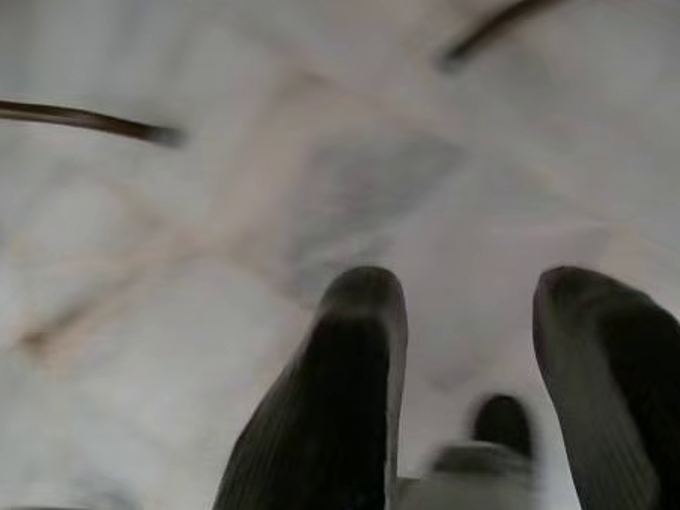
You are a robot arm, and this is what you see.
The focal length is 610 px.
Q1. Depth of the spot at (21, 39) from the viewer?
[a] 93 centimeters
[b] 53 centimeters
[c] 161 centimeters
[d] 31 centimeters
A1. [a]

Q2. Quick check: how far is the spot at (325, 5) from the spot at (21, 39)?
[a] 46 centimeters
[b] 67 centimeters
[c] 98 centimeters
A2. [a]

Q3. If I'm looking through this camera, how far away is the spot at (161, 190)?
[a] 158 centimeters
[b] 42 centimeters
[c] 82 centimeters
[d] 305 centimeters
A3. [c]

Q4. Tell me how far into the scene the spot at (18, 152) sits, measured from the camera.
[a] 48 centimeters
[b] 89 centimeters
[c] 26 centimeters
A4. [b]

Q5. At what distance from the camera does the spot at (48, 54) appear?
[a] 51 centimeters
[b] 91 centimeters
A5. [b]

